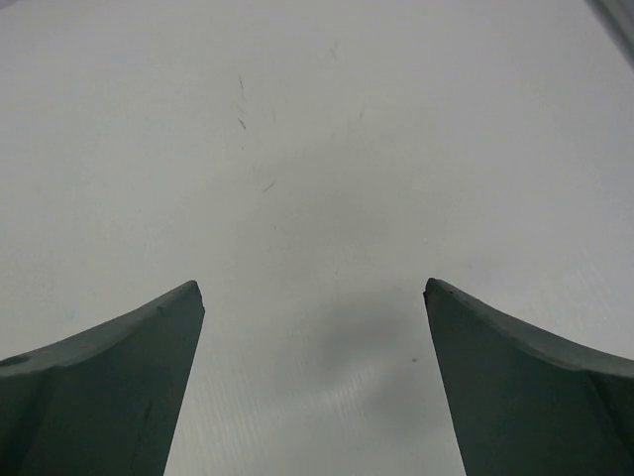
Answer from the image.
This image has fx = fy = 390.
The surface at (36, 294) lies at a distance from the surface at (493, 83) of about 46.7 cm.
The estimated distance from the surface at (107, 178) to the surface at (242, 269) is 18.7 cm.
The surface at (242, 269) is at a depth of 33.4 cm.
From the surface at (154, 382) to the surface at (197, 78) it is 38.7 cm.
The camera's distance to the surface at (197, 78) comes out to 41.9 cm.
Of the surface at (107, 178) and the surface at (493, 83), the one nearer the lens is the surface at (493, 83).
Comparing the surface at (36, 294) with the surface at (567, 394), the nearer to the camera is the surface at (567, 394).
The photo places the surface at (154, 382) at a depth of 10.5 cm.
